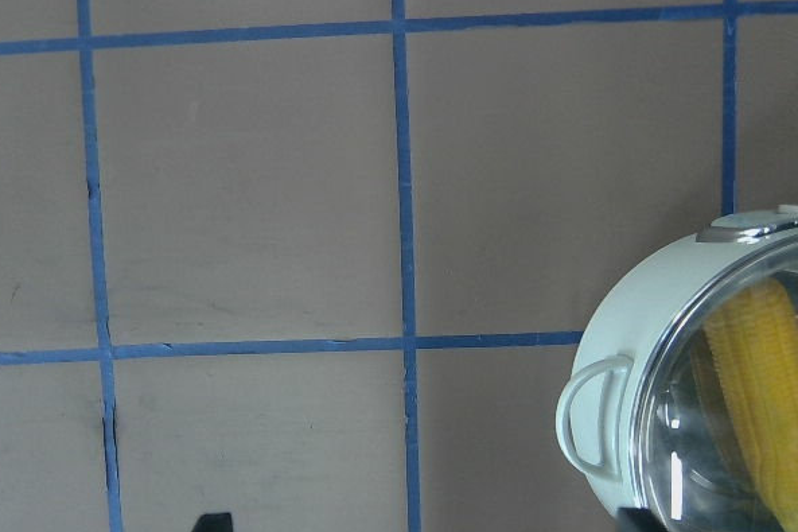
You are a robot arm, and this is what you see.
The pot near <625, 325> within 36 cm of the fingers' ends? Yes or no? yes
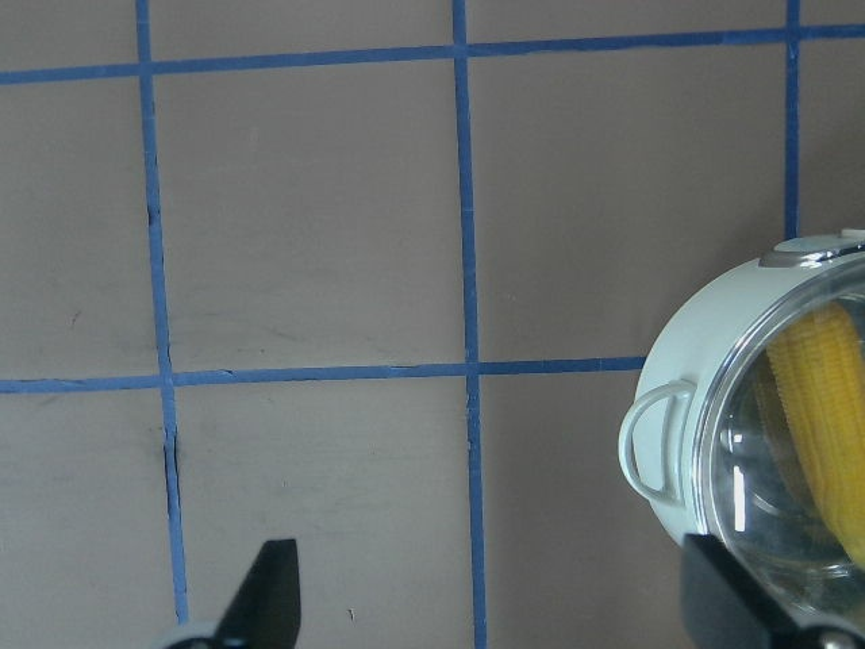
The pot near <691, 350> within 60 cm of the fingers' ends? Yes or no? yes
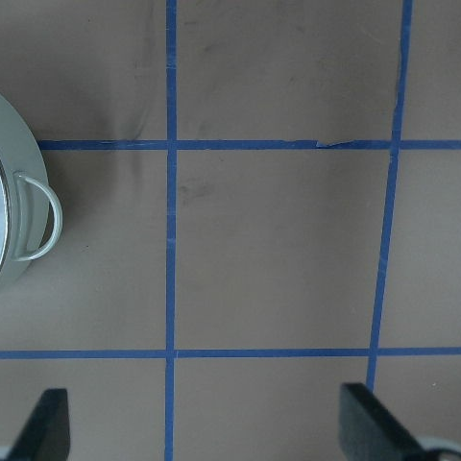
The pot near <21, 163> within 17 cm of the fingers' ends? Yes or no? no
